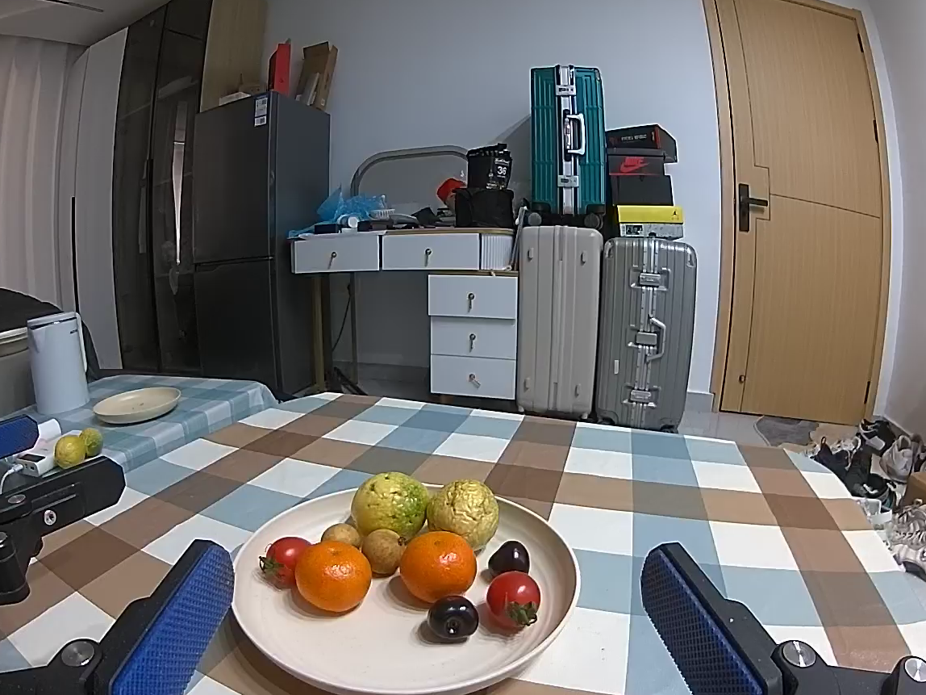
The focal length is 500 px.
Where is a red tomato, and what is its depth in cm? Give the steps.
Pixel: (515, 593)
Endpoints: (486, 599), (540, 599)
Span in pixels = 540 - 486 = 54 px
Real span: about 2.8 cm
Depth = focal length * real span / span in pixels = 500 * 2.8 / 54 = 25.9 cm
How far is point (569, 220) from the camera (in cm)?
169.8
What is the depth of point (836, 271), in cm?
171.3
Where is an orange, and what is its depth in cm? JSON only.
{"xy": [331, 571], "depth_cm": 25.0}
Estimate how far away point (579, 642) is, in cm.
23.9
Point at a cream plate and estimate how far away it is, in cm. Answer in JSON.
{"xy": [130, 408], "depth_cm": 87.2}
